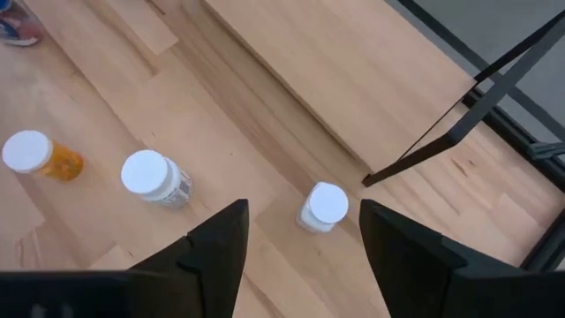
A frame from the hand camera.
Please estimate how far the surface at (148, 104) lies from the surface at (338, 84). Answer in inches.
approx. 10.1 in

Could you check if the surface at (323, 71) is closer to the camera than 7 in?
no

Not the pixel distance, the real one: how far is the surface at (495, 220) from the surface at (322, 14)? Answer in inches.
approx. 14.2 in

